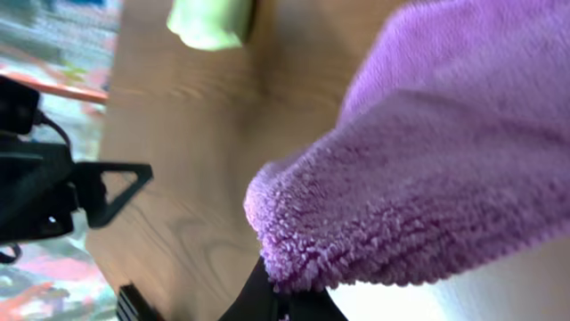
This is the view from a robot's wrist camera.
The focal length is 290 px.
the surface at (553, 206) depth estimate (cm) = 13.9
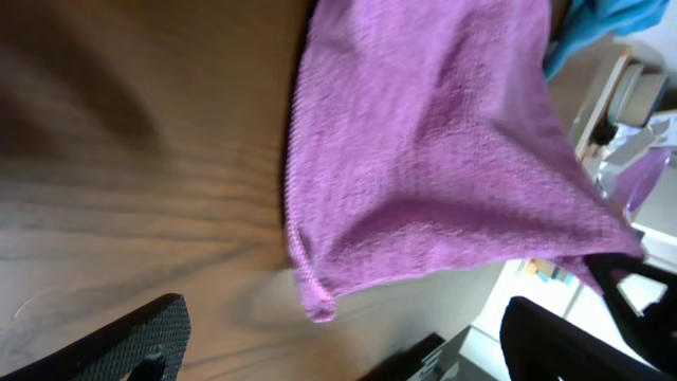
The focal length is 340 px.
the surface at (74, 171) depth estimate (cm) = 11.1
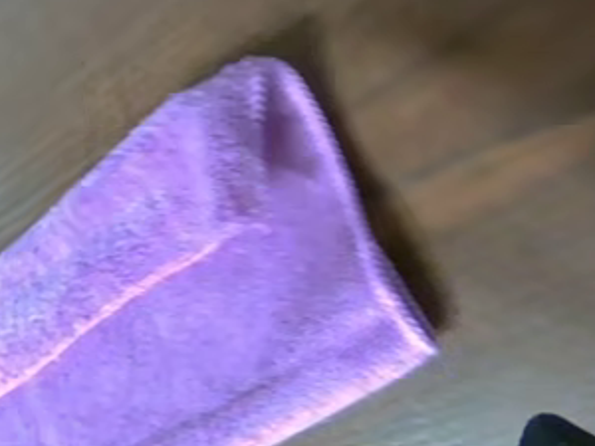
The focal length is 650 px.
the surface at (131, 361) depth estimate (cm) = 23.7
